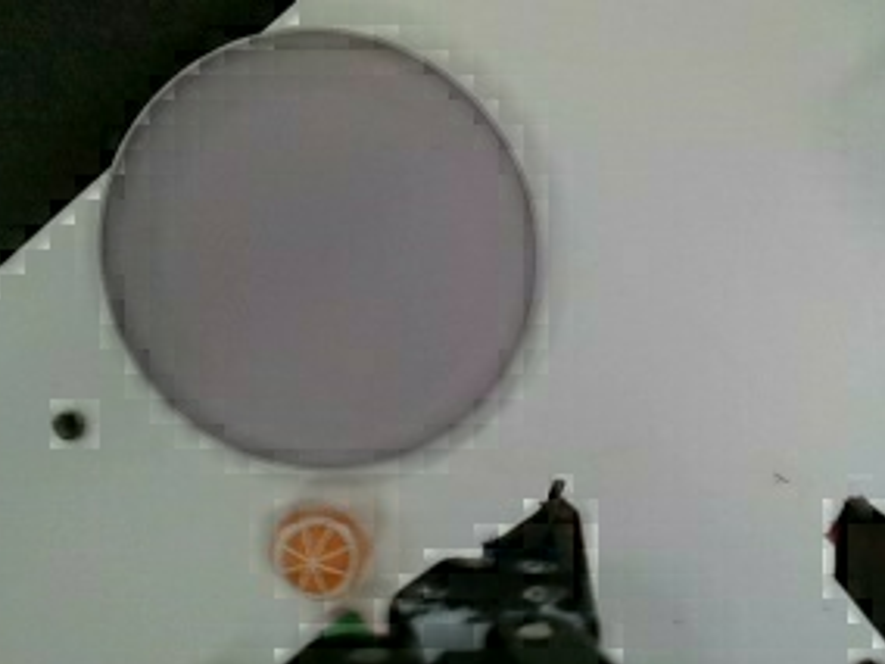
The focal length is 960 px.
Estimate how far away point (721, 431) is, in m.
0.557
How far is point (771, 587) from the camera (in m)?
0.553
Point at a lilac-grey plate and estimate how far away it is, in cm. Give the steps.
Pixel: (319, 247)
Edge pixels: (101, 247), (537, 247)
Apparent size = 537 - 101 = 436 px
Actual size ≈ 24.3 cm
Depth = focal length · actual size / apparent size = 960 · 24.3 / 436 = 53.5 cm
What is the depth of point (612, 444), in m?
0.553
